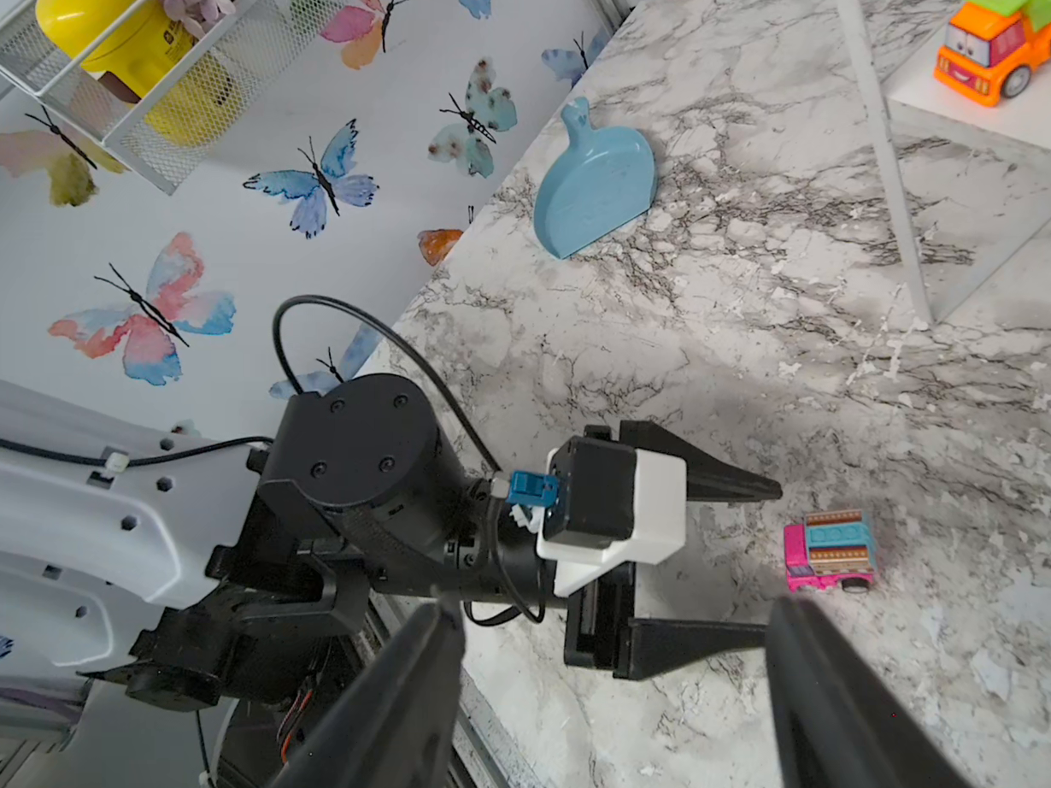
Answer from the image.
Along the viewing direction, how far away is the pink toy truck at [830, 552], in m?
Roughly 0.280m from the viewpoint.
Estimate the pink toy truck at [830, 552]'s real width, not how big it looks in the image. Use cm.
Looks like 4.2cm.
